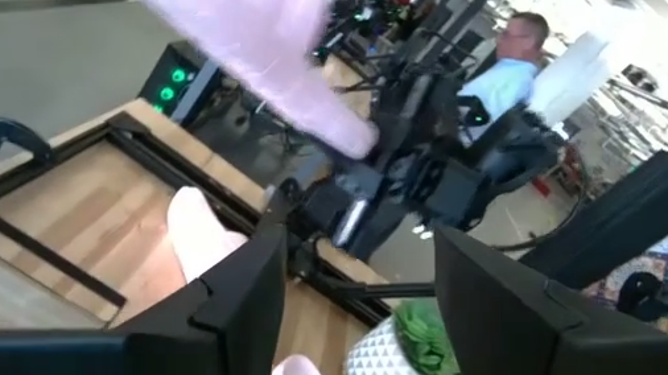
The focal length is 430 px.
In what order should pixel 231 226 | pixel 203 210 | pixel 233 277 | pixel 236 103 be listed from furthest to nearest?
1. pixel 236 103
2. pixel 231 226
3. pixel 203 210
4. pixel 233 277

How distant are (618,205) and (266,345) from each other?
0.740m

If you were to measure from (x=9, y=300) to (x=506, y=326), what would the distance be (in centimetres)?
35.9

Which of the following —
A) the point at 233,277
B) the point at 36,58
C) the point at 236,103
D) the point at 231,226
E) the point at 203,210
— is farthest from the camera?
the point at 236,103

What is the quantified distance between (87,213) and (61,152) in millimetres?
111

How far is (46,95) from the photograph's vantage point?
6.427ft

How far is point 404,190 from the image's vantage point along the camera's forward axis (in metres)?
0.402

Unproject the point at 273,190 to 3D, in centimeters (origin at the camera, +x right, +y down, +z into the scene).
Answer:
(-13.1, 0.6, 93.3)

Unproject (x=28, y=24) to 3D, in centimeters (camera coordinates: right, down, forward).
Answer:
(-165.8, -88.5, 224.1)

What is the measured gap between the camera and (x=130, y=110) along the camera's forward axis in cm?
81.4

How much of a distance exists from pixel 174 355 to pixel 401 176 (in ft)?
1.189

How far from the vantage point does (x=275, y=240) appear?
93mm

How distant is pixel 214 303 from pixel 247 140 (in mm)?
2686

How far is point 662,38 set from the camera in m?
4.572

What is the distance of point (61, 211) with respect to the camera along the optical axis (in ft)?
1.845

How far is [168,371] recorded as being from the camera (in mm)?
41

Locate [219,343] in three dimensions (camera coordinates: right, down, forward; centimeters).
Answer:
(-1.5, 2.0, 5.6)

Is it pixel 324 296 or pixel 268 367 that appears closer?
pixel 268 367

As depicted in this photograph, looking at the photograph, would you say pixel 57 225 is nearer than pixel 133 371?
No

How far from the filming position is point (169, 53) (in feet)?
6.850

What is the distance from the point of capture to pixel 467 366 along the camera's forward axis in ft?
0.286

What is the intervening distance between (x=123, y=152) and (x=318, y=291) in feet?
1.409

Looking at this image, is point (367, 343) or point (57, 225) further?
point (367, 343)
